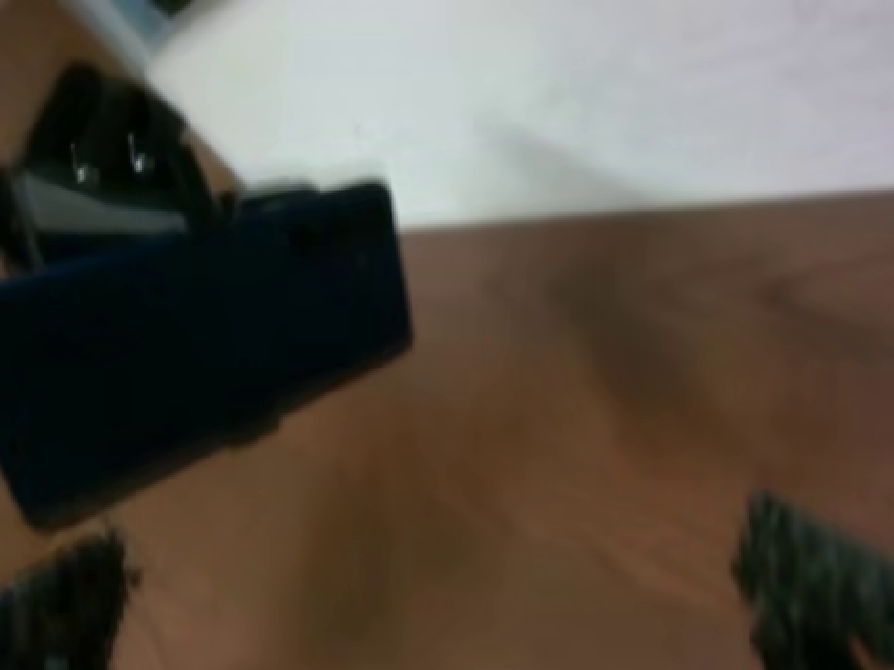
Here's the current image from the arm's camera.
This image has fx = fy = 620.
the phone distance along gripper axis: 104 millimeters
side offset the phone: 86 millimeters left
